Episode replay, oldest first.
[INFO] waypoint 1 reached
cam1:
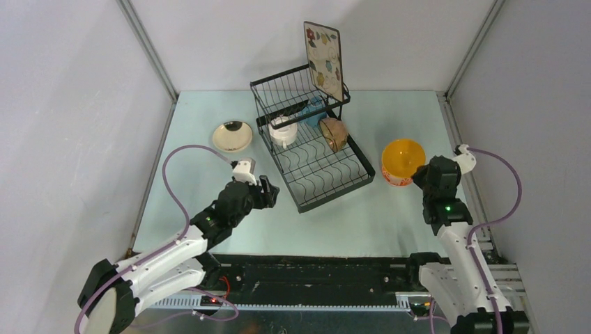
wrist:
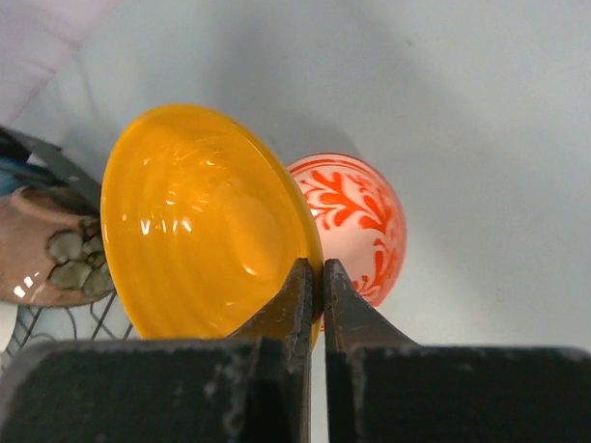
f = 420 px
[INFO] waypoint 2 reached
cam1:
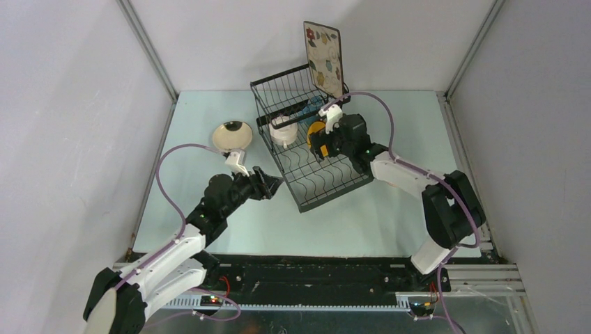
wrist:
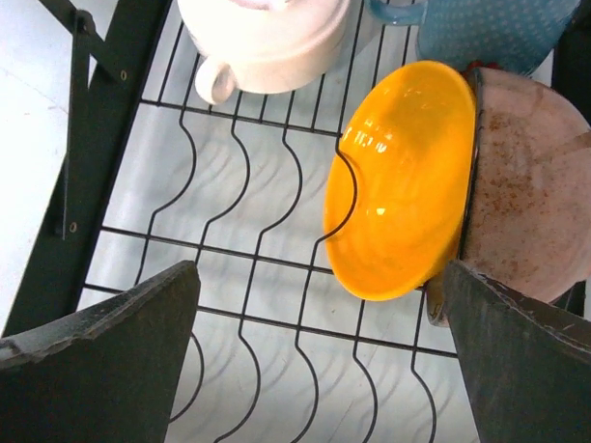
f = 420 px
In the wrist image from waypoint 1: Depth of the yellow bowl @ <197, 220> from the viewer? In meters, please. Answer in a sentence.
The camera is separated from the yellow bowl @ <197, 220> by 0.195 meters.
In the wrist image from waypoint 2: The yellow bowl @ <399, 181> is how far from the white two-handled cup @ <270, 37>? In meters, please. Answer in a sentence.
Going straight from the white two-handled cup @ <270, 37> to the yellow bowl @ <399, 181> covers 0.110 meters.
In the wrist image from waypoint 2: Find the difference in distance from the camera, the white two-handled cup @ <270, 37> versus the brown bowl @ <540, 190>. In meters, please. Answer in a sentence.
Along the optical axis, the white two-handled cup @ <270, 37> is offset behind the brown bowl @ <540, 190> by 0.087 meters.
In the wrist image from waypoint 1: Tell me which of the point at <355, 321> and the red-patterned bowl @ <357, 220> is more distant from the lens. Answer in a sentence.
Seen from the camera, of the point at <355, 321> and the red-patterned bowl @ <357, 220> the further one is the red-patterned bowl @ <357, 220>.
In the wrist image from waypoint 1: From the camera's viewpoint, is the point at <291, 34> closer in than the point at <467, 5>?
no
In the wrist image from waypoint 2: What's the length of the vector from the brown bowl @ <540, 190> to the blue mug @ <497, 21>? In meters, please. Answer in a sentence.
As the crow flies, the brown bowl @ <540, 190> to the blue mug @ <497, 21> is 0.109 meters.
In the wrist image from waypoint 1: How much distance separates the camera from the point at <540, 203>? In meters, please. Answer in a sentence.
The point at <540, 203> has a depth from the camera of 0.256 meters.
